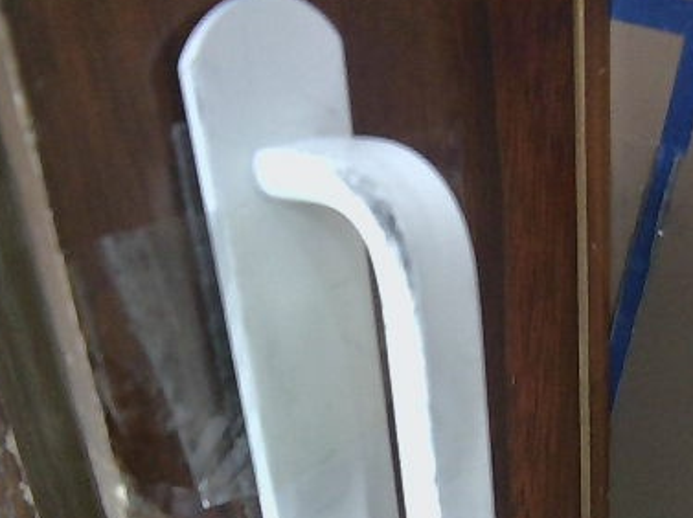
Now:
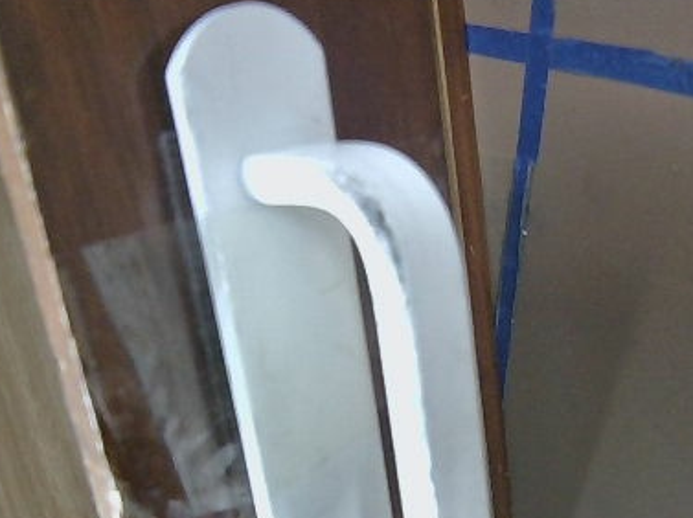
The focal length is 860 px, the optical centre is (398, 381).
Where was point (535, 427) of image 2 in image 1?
[648, 449]
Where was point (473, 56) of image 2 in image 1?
[616, 23]
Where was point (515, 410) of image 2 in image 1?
[625, 429]
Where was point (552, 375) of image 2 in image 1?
[676, 396]
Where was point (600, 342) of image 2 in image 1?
out of view
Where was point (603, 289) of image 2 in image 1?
out of view
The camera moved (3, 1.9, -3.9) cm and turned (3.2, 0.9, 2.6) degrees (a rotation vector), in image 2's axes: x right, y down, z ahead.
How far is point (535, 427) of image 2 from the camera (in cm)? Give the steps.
In image 1: (648, 449)
Lens distortion: small
Without the rotation = (648, 449) rotated by (-3.2, -0.9, -2.6) degrees = (639, 486)
Parallax in x = 639 - 535 = 104 px
Pixels from centre = 639 - 398 = 241 px
Depth = (focal length × move right - pixels from centre × move ahead) / parallax = (860 × 3 - 241 × (-3.9)) / 104 = (2580 - (-939.9)) / 104 = 3519.9 / 104 = 33.8 cm
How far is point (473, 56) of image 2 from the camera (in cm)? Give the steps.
In image 1: (616, 23)
Lens distortion: small
Without the rotation = (616, 23) rotated by (-3.2, -0.9, -2.6) degrees = (582, 70)
Parallax in x = 582 - 473 = 109 px
Pixels from centre = 582 - 398 = 184 px
Depth = (focal length × move right - pixels from centre × move ahead) / parallax = (860 × 3 - 184 × (-3.9)) / 109 = (2580 - (-717.6)) / 109 = 3297.6 / 109 = 30.3 cm
